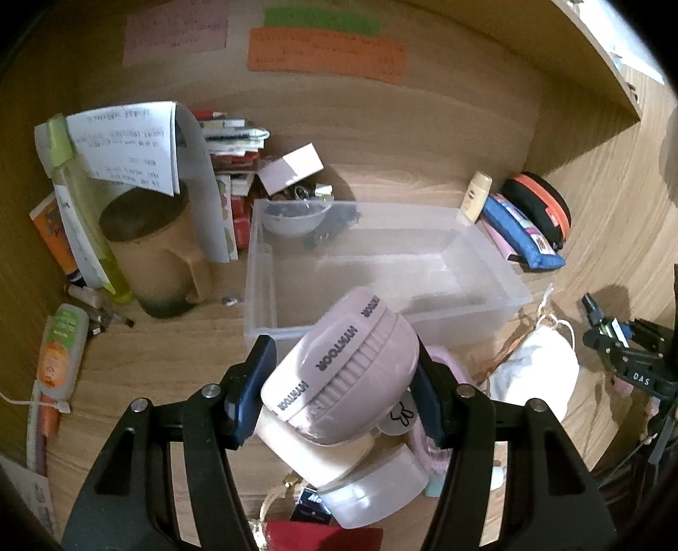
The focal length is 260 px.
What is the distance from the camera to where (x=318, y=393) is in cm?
7.2

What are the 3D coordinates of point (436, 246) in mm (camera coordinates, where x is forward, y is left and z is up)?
(347, -135, 38)

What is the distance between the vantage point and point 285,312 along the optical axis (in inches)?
9.87

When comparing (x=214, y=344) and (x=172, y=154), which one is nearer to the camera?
(x=172, y=154)

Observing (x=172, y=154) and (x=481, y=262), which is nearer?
(x=172, y=154)

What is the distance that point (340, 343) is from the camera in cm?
7.7

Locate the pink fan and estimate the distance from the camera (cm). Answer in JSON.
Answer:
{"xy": [339, 373], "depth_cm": 7.4}

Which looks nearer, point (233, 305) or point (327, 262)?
point (233, 305)

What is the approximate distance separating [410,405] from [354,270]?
22.0 centimetres

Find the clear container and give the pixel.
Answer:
(382, 263)

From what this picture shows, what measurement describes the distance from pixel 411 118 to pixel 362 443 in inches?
15.46

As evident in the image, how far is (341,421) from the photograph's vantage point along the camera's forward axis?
72mm

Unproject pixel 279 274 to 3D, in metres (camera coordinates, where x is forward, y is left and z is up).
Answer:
(0.286, 0.067, 0.000)

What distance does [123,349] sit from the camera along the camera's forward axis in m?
0.18

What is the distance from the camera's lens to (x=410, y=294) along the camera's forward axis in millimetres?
292

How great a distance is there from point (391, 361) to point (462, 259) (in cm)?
27.5

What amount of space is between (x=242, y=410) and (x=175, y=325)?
0.653ft

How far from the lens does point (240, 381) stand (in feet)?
0.26

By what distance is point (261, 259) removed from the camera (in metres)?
0.20
